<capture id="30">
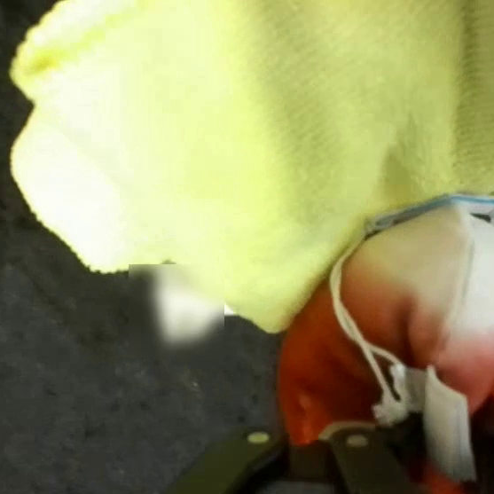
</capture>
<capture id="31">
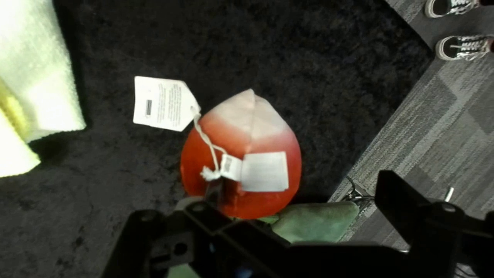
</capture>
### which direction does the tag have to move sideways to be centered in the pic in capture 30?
Left

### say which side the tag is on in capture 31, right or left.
Left

